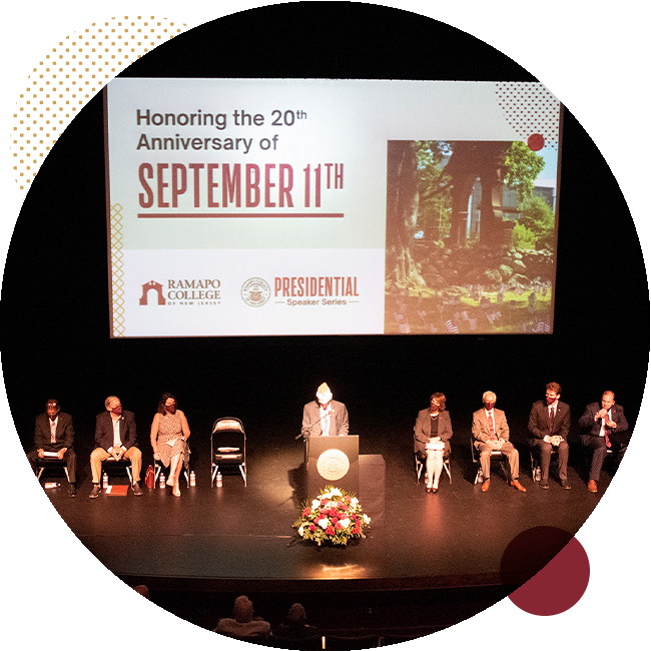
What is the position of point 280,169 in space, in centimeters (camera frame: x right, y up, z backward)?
(-48, 169, -848)

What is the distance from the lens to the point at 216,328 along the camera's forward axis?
8.79 metres

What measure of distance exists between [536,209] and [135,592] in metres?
6.09

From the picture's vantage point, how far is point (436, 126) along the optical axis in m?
8.53

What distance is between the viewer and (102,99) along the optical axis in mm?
8492

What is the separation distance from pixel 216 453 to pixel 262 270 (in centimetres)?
219

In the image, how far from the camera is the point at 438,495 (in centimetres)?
735

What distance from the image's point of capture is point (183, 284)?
8648 millimetres

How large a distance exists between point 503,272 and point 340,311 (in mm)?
1896

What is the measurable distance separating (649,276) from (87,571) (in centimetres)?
737

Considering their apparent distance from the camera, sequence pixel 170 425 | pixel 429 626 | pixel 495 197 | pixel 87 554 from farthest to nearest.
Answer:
pixel 495 197
pixel 170 425
pixel 87 554
pixel 429 626

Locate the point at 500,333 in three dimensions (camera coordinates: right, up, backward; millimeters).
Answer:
(2004, -86, -8984)

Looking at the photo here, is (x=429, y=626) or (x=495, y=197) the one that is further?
(x=495, y=197)

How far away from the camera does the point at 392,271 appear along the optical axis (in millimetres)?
8820

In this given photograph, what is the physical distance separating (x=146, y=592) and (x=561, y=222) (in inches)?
262

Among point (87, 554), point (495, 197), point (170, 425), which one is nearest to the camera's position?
point (87, 554)

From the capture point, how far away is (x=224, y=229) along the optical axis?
8.57 m

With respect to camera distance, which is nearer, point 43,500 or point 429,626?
point 429,626

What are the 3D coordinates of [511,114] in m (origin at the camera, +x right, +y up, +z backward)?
(2.03, 2.30, -8.54)

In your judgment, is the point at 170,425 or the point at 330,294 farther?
the point at 330,294

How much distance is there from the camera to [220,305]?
8742 millimetres

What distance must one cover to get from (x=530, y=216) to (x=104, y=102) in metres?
4.83

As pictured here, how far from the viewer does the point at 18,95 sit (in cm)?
852
